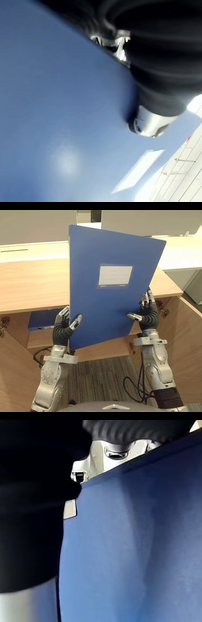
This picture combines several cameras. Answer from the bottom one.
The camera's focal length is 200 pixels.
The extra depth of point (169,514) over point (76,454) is 2.2 inches.
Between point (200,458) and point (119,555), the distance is 4.2 inches.
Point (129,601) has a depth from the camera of 7.9 inches.
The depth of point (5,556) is 3.4 inches.
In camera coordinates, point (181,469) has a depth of 5.0 inches.
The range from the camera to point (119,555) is 7.7 inches.
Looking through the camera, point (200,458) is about 4.9 inches away.
